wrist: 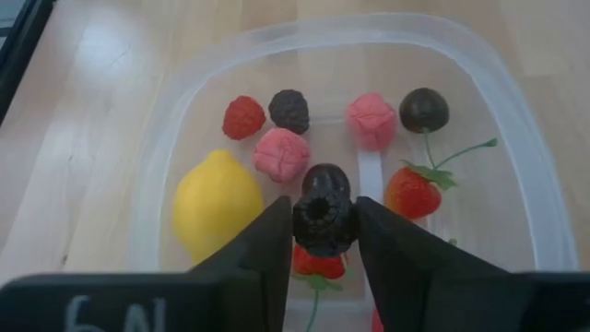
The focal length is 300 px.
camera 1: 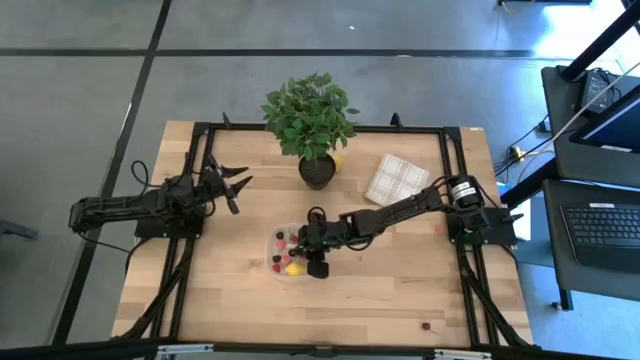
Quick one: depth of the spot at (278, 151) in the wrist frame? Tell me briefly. 156 mm or so.
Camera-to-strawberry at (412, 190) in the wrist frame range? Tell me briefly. About 144 mm from the camera.
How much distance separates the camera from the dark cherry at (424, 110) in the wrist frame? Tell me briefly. Its depth is about 159 mm.
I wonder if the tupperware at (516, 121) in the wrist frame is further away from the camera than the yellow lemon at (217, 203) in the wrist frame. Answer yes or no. yes
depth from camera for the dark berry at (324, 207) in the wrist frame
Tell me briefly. Close to 101 mm.
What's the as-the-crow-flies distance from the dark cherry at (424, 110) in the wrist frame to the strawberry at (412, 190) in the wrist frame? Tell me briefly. ~46 mm
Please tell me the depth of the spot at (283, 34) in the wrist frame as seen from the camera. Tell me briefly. 232 mm.
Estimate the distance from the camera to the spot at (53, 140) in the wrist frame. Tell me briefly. About 224 mm.
